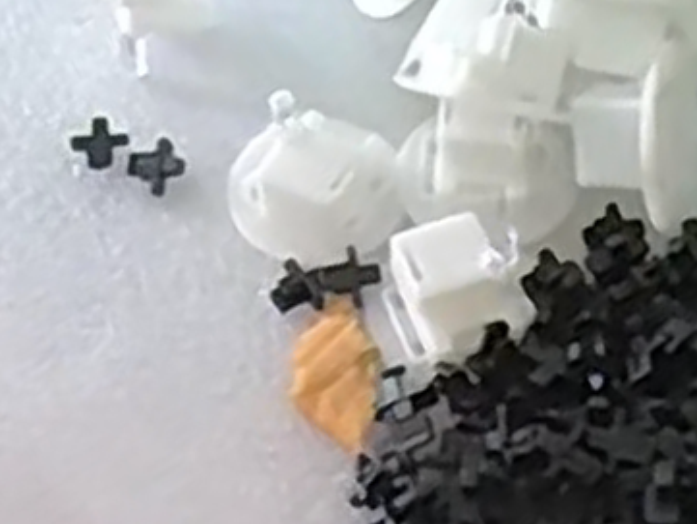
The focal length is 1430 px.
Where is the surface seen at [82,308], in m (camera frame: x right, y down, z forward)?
(-0.048, 0.008, 0.256)

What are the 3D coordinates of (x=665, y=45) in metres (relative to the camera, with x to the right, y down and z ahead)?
(0.055, -0.038, 0.249)

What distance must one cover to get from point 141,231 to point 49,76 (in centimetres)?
4.4

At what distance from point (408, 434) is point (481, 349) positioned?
1.8 cm

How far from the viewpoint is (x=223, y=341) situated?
25.2 cm

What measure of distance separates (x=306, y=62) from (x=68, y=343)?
2.98 inches

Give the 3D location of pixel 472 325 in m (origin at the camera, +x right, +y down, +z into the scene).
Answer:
(0.020, 0.011, 0.240)

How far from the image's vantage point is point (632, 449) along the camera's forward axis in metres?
0.23

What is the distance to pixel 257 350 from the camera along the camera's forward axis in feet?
0.82

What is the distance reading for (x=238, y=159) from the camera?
271 mm

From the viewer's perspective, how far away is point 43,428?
244 millimetres

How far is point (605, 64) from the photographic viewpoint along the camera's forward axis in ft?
0.83

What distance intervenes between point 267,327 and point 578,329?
0.05 m

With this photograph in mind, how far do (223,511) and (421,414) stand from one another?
36mm

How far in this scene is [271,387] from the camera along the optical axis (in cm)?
24.6

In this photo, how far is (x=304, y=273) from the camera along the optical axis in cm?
25.4

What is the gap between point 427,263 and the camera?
0.790ft
